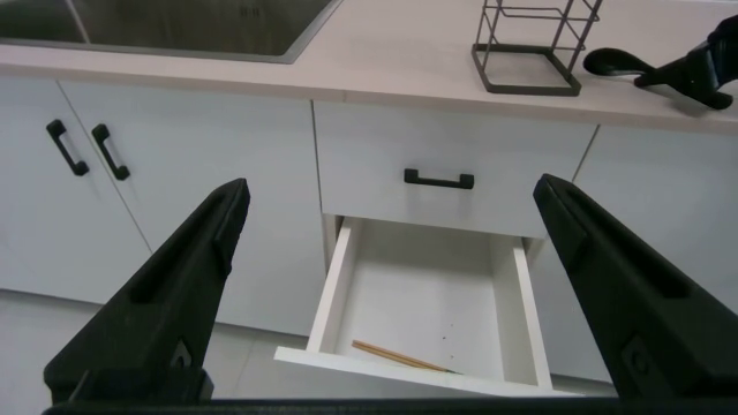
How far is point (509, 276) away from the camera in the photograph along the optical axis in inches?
26.52

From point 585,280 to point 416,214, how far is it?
1.714 ft

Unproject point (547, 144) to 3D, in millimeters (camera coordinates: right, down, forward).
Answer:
(244, -96, 511)

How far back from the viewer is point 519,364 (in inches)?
22.71

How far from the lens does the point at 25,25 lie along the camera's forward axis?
830mm

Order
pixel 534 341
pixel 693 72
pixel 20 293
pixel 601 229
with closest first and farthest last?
pixel 601 229
pixel 693 72
pixel 534 341
pixel 20 293

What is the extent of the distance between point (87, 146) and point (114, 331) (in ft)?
2.393

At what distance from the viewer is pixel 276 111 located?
0.535 metres

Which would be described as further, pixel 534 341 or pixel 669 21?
pixel 669 21

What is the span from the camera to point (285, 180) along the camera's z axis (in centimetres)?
61.7

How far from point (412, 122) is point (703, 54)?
33.9 centimetres

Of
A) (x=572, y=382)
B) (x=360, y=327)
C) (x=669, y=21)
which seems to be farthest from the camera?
(x=572, y=382)

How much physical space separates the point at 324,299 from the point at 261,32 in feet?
2.184

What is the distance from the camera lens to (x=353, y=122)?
53.0cm

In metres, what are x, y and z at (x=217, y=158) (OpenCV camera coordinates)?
(-0.243, -0.092, 0.609)

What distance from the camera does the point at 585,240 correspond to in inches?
4.03

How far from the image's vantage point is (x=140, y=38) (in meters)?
0.939

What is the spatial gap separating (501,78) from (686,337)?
49.9 cm

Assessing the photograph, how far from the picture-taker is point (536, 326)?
558 mm

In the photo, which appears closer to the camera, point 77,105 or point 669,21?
point 77,105

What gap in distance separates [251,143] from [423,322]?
1.436 ft

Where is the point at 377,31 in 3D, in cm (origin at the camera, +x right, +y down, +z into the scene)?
(1.8, -33.1, 67.7)

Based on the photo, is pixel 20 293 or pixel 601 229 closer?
pixel 601 229
